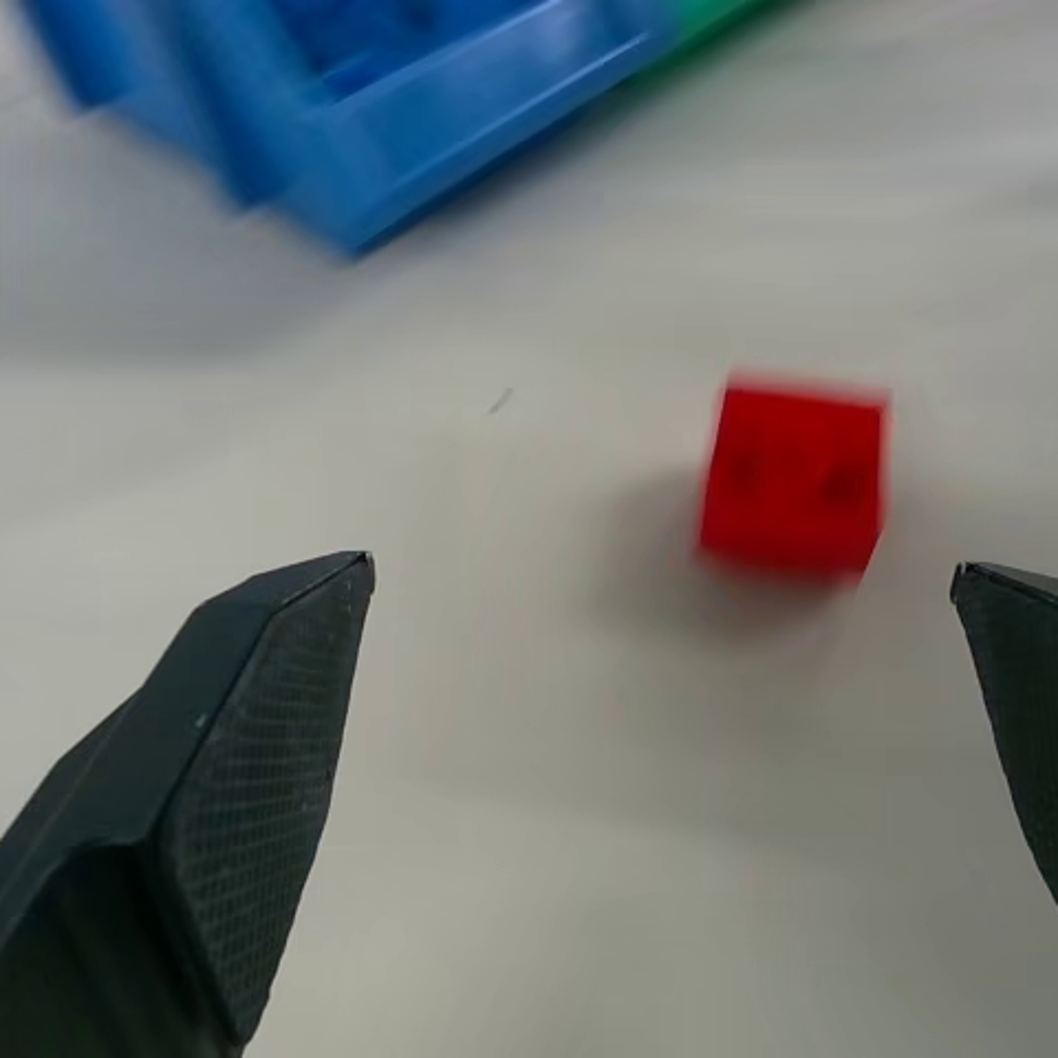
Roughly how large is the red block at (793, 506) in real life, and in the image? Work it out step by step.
True size ≈ 3.6 cm
Edges: (785, 572), (809, 386)
Size in the image = √((809 − 785)² + (572 − 386)²) = 188 px
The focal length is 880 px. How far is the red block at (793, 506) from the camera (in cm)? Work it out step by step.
Depth = focal length × true size ÷ size in the image = 880 × 3.6 ÷ 188 = 16.9 cm
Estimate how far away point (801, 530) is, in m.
0.15
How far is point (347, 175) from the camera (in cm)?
21.4
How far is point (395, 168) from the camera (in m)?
0.21
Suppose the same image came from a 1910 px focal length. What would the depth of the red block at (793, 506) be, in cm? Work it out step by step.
Depth = focal length × true size ÷ size in the image = 1910 × 3.6 ÷ 188 = 36.6 cm
